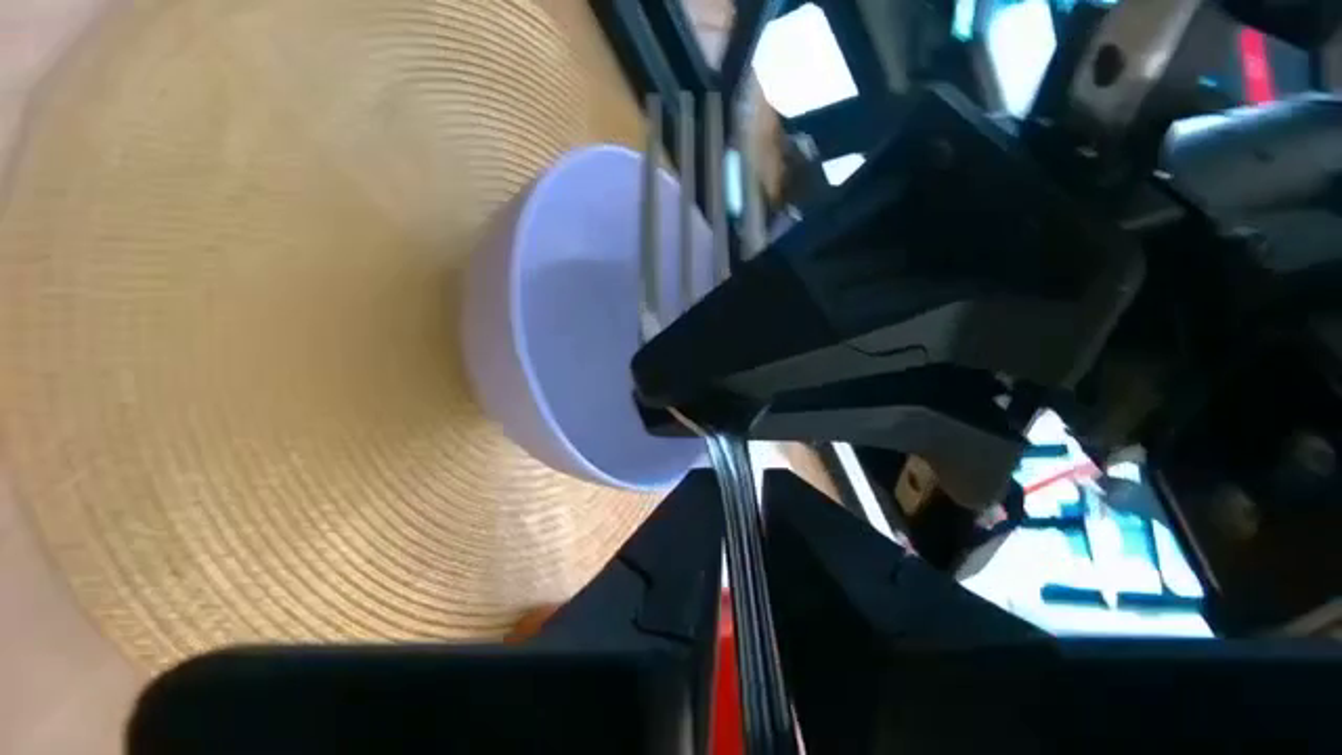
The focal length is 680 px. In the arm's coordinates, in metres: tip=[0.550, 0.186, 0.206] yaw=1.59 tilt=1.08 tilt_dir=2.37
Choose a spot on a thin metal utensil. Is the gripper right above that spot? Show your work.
Thin metal utensil: pixel (726, 454)
Where the gripper would land: (239, 543)
Error right in the image ≈ -0.001 m
Error up in the image ≈ 0.007 m
Image right, in the arm's axes = (cos(yaw), sin(yaw)) = (cos(1.59), sin(1.59)) = (-0.019, 1.000)
Image up, in the arm's axes = (-sin(yaw), cos(yaw)) = (-1.000, -0.019)
Move = error right · image right + error up · image up = -0.001 · (-0.019, 1.000) + 0.007 · (-1.000, -0.019) = (-0.007, -0.001) m
New position = tip + move = (0.550, 0.186) + (-0.007, -0.001) = (0.543, 0.185) m
Length of the move = √((-0.007)² + (-0.001)²) = 0.007 m
Lined up (within 0.02 m)? 0.007 < 0.02, so yes
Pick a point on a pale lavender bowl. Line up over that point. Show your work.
Pale lavender bowl: pixel (550, 315)
Where the gripper would land: (239, 543)
Error right in the image ≈ 0.117 m
Error up in the image ≈ 0.119 m
Image right, in the arm's axes = (cos(yaw), sin(yaw)) = (cos(1.59), sin(1.59)) = (-0.019, 1.000)
Image up, in the arm's axes = (-sin(yaw), cos(yaw)) = (-1.000, -0.019)
Move = error right · image right + error up · image up = 0.117 · (-0.019, 1.000) + 0.119 · (-1.000, -0.019) = (-0.121, 0.115) m
New position = tip + move = (0.550, 0.186) + (-0.121, 0.115) = (0.429, 0.301) m
Length of the move = √((-0.121)² + 0.115²) = 0.167 m
Lined up before the move (within 0.02 m)? 0.167 ≥ 0.02, so no
